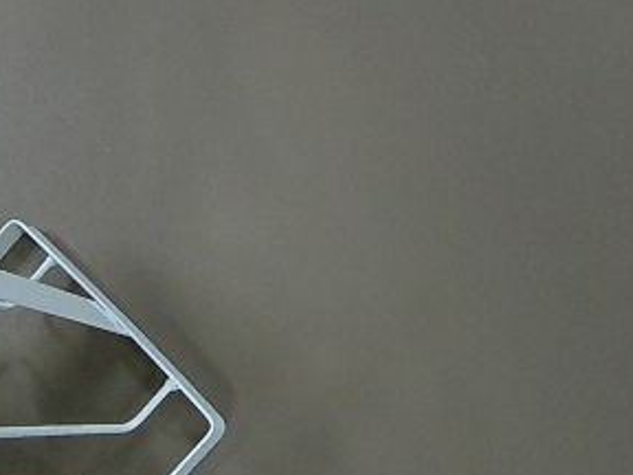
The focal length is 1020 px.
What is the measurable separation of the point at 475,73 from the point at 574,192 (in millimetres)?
63

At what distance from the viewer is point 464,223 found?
0.406m

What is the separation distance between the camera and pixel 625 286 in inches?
15.22

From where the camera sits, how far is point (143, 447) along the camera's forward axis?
416mm

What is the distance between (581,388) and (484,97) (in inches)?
4.74

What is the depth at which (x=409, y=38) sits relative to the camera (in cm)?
42.7

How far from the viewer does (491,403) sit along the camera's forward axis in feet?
1.277

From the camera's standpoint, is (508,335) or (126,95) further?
(126,95)

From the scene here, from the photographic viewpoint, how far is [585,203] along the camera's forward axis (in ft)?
1.300

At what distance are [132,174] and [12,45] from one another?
9.3cm

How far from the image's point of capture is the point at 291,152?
42.9cm

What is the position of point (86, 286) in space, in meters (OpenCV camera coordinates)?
(-0.096, 0.021, 0.425)

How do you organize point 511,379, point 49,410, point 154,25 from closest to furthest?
1. point 511,379
2. point 49,410
3. point 154,25

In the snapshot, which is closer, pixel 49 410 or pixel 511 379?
pixel 511 379

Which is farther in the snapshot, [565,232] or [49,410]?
[49,410]

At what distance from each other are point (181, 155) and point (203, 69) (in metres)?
0.040

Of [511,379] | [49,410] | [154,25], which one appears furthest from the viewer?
[154,25]

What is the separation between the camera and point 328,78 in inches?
17.01

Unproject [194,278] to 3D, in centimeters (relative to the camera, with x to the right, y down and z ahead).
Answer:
(-5.1, 1.7, 42.7)

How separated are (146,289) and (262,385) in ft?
0.217

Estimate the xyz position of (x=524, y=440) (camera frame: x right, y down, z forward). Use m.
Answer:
(0.077, 0.075, 0.384)

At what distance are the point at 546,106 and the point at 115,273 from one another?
19.2 cm

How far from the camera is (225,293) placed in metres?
0.423
